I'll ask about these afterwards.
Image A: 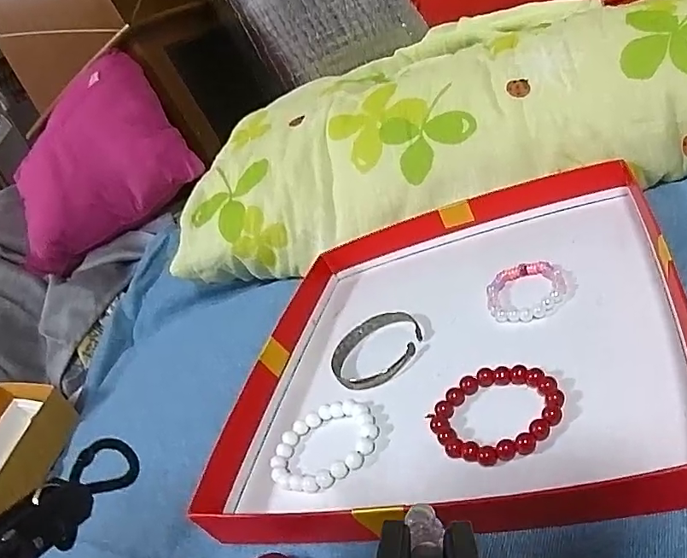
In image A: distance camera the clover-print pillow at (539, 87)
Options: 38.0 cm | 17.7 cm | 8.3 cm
38.0 cm

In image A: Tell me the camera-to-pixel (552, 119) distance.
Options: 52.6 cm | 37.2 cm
37.2 cm

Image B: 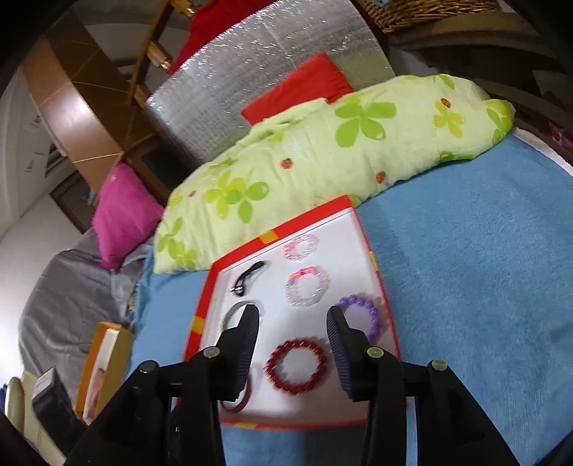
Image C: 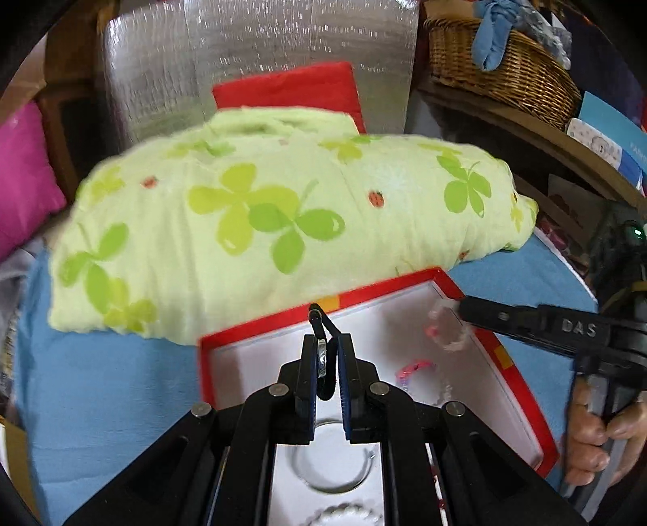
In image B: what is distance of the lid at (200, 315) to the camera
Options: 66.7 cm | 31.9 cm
31.9 cm

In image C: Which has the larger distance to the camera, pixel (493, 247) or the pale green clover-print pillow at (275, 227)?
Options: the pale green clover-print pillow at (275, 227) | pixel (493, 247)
pixel (493, 247)

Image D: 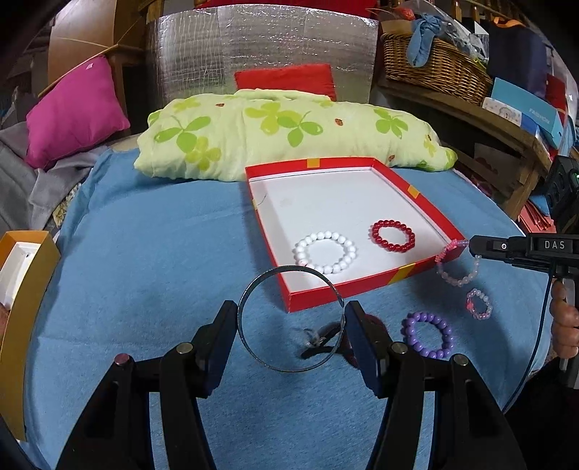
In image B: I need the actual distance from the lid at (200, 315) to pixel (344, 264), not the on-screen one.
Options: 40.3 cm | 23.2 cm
23.2 cm

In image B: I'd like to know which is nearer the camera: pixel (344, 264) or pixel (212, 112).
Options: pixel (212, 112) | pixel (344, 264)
pixel (344, 264)

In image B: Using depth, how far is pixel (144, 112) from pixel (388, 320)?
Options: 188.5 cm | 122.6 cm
122.6 cm

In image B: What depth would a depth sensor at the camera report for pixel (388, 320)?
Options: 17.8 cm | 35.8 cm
17.8 cm

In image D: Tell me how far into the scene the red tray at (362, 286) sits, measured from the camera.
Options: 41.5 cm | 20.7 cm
20.7 cm

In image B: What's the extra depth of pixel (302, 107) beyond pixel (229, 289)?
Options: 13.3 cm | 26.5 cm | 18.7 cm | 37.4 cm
18.7 cm

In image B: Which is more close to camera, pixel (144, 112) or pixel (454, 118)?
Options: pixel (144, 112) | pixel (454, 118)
pixel (454, 118)

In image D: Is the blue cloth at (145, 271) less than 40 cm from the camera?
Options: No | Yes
Yes

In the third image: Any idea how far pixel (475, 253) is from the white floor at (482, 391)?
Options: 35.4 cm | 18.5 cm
18.5 cm

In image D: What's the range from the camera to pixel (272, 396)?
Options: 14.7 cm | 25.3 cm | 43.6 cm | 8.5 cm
14.7 cm

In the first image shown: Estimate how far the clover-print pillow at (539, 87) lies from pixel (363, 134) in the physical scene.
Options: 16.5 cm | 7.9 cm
16.5 cm

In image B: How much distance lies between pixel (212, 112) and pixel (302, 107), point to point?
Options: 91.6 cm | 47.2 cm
47.2 cm

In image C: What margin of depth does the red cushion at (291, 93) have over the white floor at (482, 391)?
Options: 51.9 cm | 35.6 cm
35.6 cm

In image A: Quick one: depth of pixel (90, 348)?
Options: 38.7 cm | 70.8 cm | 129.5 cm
70.8 cm

